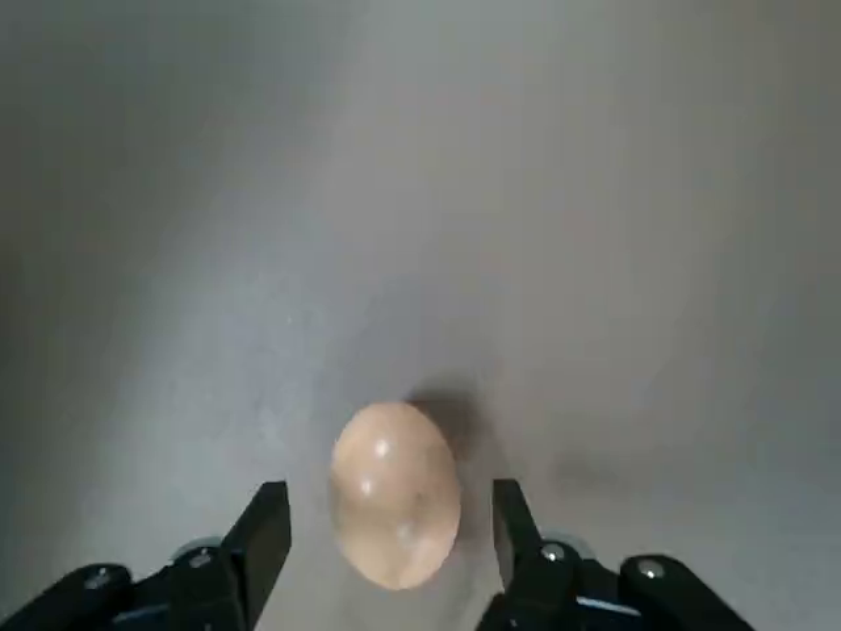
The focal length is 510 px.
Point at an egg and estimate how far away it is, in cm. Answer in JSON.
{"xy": [396, 493], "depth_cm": 14.6}
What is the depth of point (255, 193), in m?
0.206
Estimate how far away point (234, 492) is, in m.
0.204
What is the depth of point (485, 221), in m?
0.185
